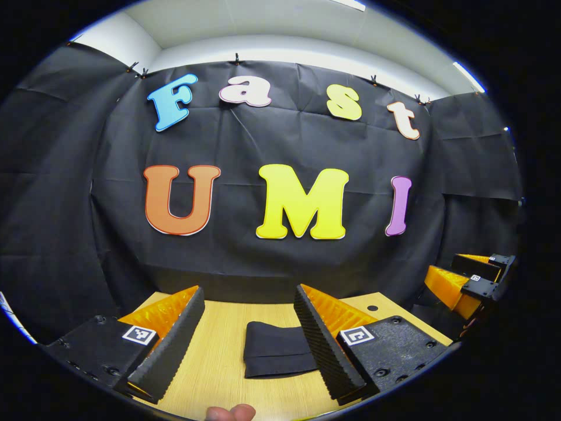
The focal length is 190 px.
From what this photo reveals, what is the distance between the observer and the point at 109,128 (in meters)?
0.453

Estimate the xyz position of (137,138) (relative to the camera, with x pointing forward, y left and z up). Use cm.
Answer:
(49.2, 51.7, 31.0)

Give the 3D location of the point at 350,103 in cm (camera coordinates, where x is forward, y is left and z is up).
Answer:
(56.7, -28.1, 45.7)

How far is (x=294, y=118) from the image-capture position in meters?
0.553

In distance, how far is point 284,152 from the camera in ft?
1.836

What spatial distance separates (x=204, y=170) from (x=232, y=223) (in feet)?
0.687

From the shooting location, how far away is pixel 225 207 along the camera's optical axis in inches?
22.10

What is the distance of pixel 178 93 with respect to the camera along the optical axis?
1.625 ft

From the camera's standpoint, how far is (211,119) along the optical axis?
52.5 centimetres

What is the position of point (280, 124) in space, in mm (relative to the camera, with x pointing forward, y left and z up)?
(550, -7, 315)

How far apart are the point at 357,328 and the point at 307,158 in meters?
0.562

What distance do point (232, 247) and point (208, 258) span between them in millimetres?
97

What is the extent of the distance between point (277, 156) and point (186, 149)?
11.87 inches

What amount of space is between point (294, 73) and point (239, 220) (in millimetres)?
659

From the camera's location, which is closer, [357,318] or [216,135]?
[357,318]

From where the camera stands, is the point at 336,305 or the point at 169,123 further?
the point at 169,123

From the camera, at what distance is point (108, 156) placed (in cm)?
46.7

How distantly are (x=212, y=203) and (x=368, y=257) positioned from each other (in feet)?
1.973

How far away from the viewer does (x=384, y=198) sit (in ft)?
1.996

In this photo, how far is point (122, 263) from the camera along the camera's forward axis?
1.705ft

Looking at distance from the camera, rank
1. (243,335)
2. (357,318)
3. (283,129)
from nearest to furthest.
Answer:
(357,318) < (243,335) < (283,129)

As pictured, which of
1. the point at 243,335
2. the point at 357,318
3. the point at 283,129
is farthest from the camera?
the point at 283,129

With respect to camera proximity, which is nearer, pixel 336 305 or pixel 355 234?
pixel 336 305
